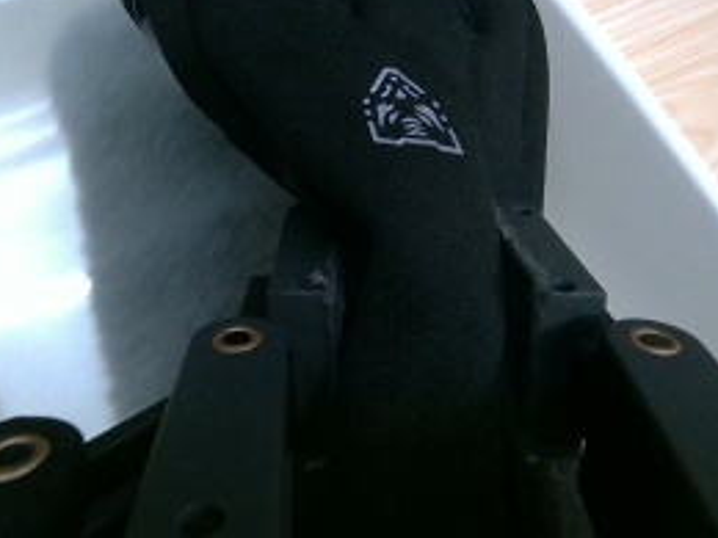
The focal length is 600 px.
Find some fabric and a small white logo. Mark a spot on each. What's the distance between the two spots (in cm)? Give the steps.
Fabric: at (421, 332), depth ≈ 8.1 cm
Small white logo: at (407, 117), depth ≈ 9.2 cm
Offset in the image plane ≈ 3.1 cm
Depth offset = 9.2 − 8.1 = 1.1 cm
Straight-line distance = √(offset in the image plane² + depth offset²) = √(3.1² + 1.1²) = 3.3 cm
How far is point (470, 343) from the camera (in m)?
0.081
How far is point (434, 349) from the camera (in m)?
0.080
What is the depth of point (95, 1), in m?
0.204
